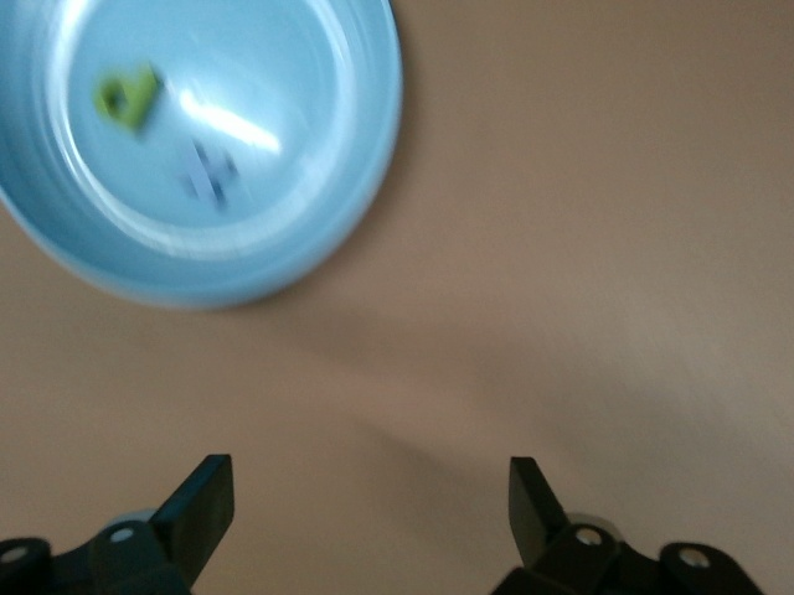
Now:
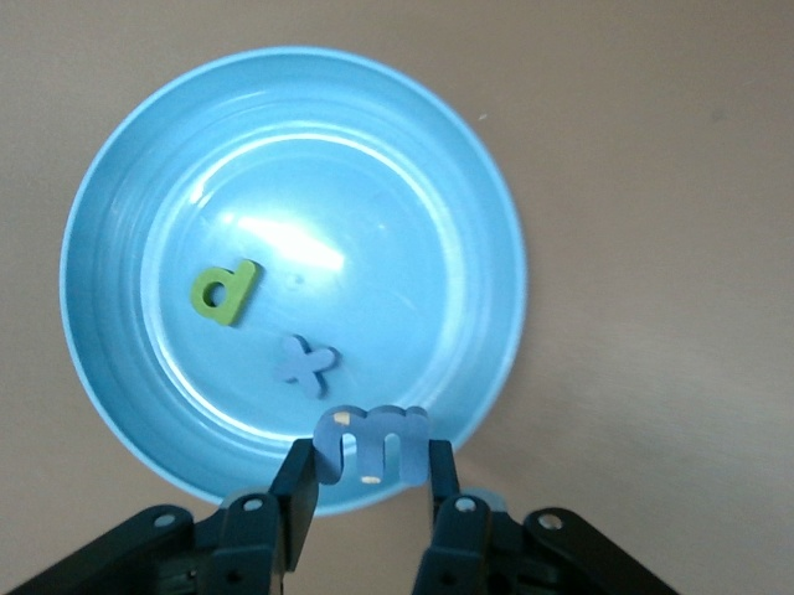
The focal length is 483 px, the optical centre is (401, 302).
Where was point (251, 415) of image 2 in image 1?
[153, 215]
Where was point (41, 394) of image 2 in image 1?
out of view
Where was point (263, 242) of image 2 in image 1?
[161, 46]
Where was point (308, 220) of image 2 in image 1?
[204, 24]
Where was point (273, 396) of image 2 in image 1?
[174, 197]
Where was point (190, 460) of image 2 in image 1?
[95, 251]
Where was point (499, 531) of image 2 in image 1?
on the gripper
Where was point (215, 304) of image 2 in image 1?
[117, 108]
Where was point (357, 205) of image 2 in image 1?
[252, 9]
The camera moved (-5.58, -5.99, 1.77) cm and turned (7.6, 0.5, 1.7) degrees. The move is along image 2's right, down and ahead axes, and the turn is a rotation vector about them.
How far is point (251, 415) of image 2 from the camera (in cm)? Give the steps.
In image 1: (153, 215)
Lens distortion: small
Without the rotation = (153, 215) rotated by (-7.6, -0.5, -1.7) degrees = (150, 287)
Disparity in y = 287 - 415 = -128 px
Pixels from centre = 287 - 302 = -15 px
Depth = (focal length * move down - pixels from centre * move ahead) / disparity = (483 * (-5.99) - (-15) * 1.77) / (-128) = (-2893.17 - (-26.55)) / (-128) = -2866.62 / (-128) = 22.4 cm
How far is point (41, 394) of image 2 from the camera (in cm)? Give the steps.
In image 1: out of view, so can't triangulate
Depth by eye ~ 23.4 cm
